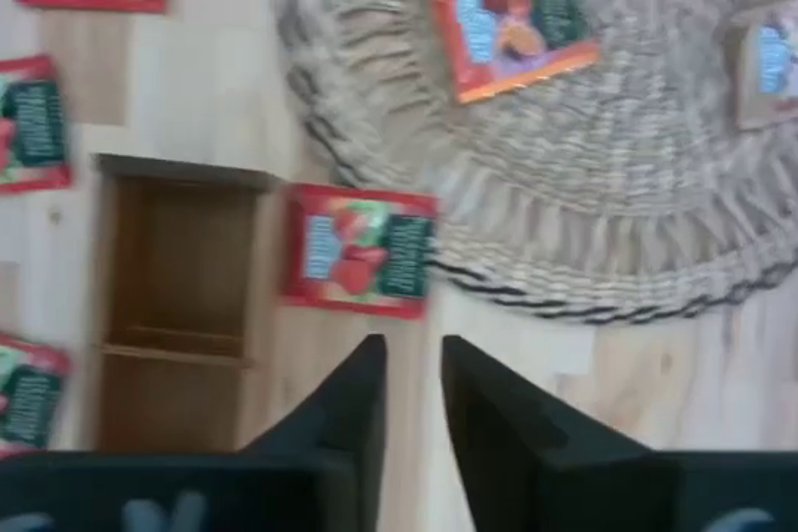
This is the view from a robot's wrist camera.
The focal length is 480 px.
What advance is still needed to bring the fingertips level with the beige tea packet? Approximately 0.185 m
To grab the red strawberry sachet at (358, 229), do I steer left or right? Left
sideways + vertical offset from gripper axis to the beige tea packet Right 0.209 m / up 0.084 m
